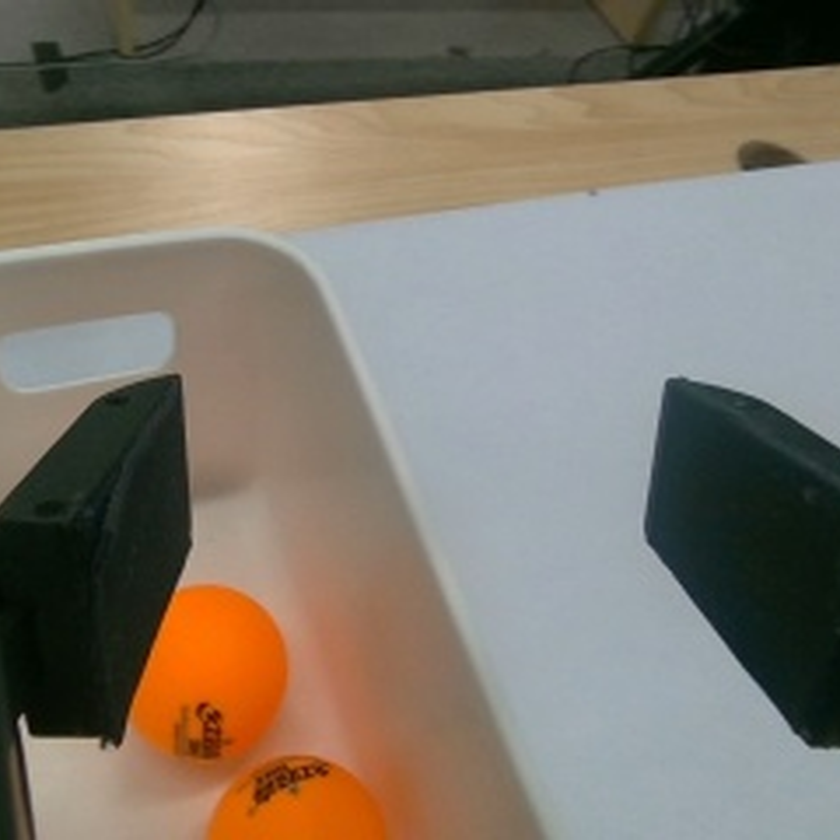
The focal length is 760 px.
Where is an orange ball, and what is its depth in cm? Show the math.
Position in the image: (204, 705)
Endpoints: (186, 759), (244, 598)
Apparent size = sqrt((244 - 186)**2 + (759 - 598)**2) = 171 px
Actual size ~ 4.0 cm
Depth = focal length * actual size / apparent size = 760 * 4.0 / 171 = 17.8 cm
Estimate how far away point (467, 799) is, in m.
0.14
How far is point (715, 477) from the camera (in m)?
0.09
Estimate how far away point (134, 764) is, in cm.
19.1
